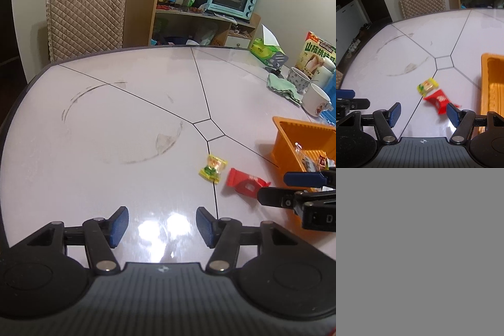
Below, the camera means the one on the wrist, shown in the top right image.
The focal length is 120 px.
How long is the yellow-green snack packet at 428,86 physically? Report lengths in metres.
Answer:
0.047 meters
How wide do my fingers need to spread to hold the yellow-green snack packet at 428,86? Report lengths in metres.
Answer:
0.027 meters
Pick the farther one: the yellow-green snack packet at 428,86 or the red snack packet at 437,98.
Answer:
The yellow-green snack packet
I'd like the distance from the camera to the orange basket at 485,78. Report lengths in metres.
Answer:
0.181 meters
